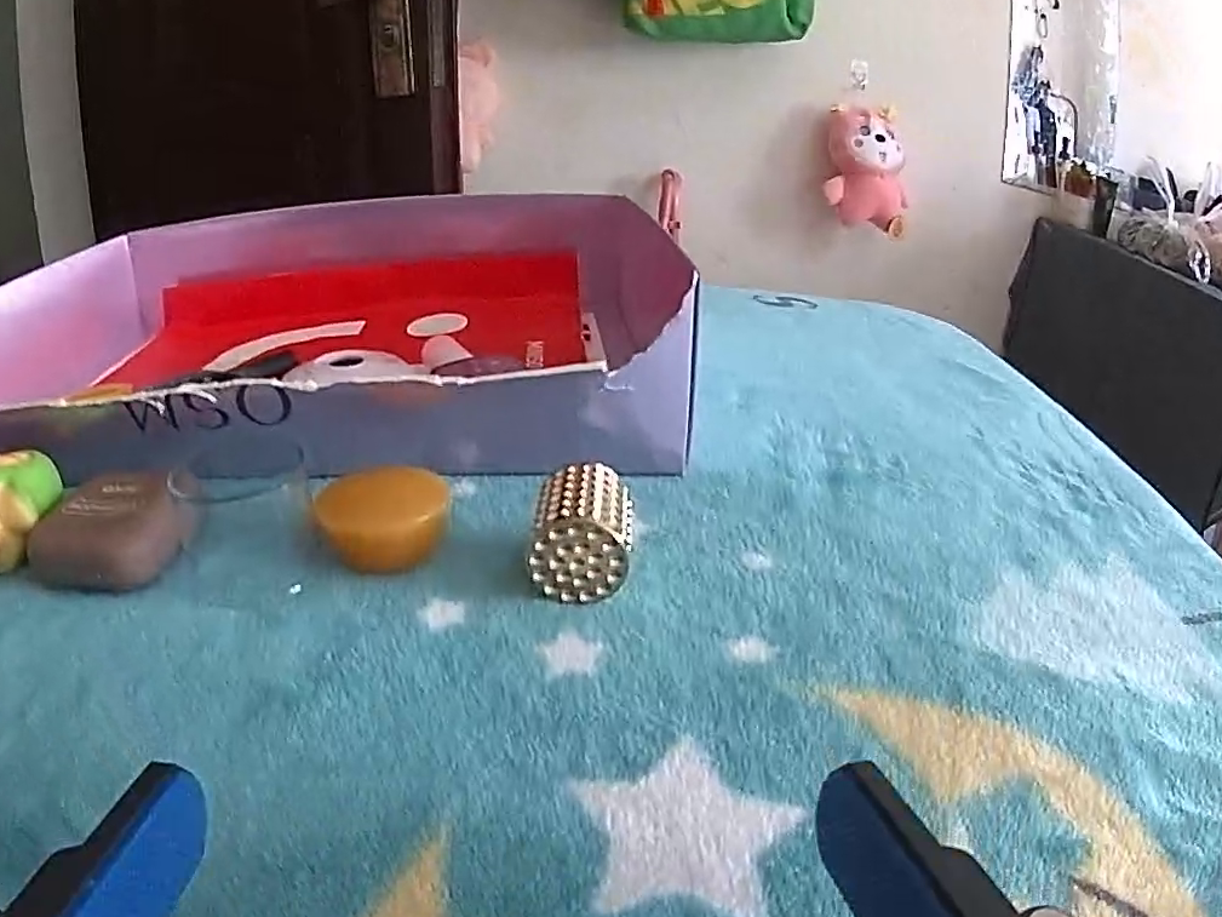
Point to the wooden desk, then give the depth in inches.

This image doesn't seem to have a wooden desk in it.

Tell me how wide the amber puck is.

approximately 1.4 in

At which pixel can you see the yellow-green toy, and how far away, in inches?

5,504, 7.4 in

Is a brown case in the frame?

yep

Can you see a gold studded cylinder?

yep

